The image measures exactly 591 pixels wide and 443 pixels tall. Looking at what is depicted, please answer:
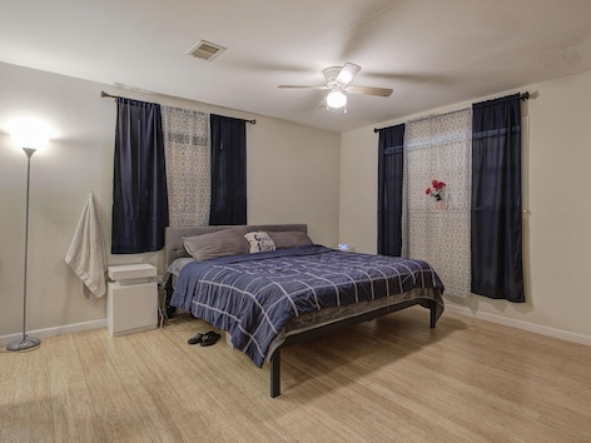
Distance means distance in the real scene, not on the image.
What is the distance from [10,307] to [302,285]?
293cm

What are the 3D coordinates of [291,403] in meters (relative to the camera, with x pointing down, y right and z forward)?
(1.22, -0.02, 2.19)

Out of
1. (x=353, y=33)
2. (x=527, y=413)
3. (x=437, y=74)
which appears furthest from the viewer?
(x=437, y=74)

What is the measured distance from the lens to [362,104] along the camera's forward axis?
419cm

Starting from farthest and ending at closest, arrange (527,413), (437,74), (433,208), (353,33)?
(433,208) → (437,74) → (353,33) → (527,413)

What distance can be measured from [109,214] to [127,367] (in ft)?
5.85

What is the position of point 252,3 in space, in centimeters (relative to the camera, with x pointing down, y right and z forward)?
(-150, -29, 221)

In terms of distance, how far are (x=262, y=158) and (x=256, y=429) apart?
3.69 meters

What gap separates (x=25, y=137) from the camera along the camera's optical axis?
3114 millimetres

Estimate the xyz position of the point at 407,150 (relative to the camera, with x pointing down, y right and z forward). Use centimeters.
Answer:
(-104, 166, 461)

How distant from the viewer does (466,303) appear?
13.2 feet

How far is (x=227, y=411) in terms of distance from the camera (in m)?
2.12

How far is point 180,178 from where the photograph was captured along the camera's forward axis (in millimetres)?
4209

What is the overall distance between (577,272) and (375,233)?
263cm

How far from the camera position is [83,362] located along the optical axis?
2883 millimetres

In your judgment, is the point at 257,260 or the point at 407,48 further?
the point at 257,260

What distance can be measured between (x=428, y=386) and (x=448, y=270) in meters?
2.18

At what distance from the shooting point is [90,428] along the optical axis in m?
1.99

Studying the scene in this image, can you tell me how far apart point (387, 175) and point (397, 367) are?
2.98 m

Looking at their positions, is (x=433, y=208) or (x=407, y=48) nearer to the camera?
(x=407, y=48)

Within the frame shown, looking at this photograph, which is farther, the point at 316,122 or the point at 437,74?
the point at 316,122

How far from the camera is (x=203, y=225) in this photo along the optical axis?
4390 mm

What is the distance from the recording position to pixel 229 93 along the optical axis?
390 centimetres
